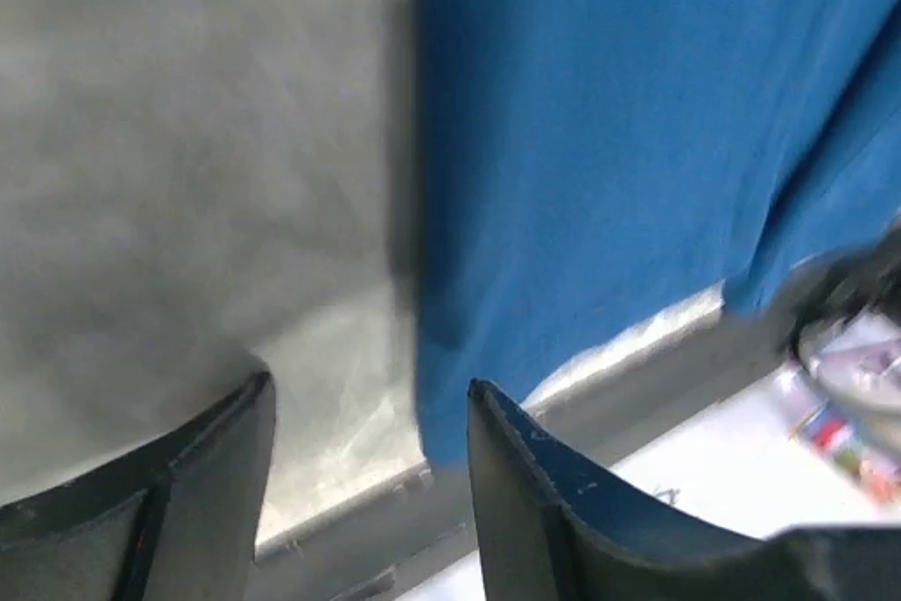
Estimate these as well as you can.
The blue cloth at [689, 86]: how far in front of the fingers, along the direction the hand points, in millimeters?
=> The blue cloth at [689, 86] lies ahead of the gripper tips, along the gripper axis, by 54 mm.
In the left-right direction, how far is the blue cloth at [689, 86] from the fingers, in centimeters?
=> The lateral offset of the blue cloth at [689, 86] from the gripper fingertips is 7.1 cm right.
